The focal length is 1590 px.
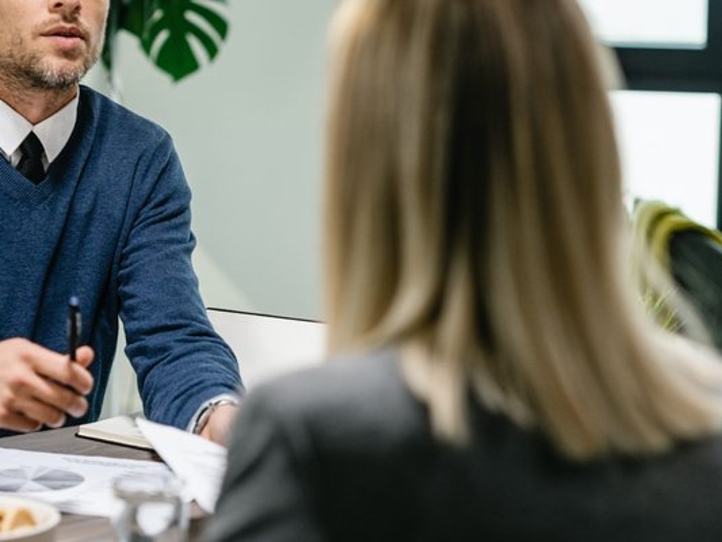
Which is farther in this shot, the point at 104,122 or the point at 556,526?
the point at 104,122

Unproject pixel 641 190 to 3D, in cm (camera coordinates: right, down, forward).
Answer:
(77, -22, 441)

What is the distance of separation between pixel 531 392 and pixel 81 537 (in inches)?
25.5

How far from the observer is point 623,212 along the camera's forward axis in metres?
0.92

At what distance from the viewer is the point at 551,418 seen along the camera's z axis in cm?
83

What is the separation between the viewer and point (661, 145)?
4405 millimetres

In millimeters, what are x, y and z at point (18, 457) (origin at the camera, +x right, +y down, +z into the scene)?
(-358, 195, 1648)

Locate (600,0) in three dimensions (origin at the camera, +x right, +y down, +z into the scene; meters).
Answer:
(0.66, -0.74, 4.40)

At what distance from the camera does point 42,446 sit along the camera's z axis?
5.68 ft

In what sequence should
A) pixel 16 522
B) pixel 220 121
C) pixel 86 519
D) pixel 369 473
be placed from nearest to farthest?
pixel 369 473 < pixel 16 522 < pixel 86 519 < pixel 220 121

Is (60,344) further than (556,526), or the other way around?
(60,344)

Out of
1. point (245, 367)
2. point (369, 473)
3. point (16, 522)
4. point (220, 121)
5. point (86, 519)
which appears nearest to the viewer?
point (369, 473)

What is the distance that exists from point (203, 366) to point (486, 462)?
109 cm

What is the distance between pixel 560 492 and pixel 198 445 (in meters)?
0.85

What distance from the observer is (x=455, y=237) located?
0.87 m

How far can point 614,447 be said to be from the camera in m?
0.86

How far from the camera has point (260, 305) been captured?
440 cm

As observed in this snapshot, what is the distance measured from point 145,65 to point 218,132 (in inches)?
10.9

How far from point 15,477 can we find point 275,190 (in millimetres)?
2821

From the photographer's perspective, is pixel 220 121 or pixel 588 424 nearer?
pixel 588 424

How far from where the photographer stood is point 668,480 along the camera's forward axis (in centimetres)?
87

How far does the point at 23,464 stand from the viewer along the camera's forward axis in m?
1.61

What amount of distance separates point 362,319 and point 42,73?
1342mm
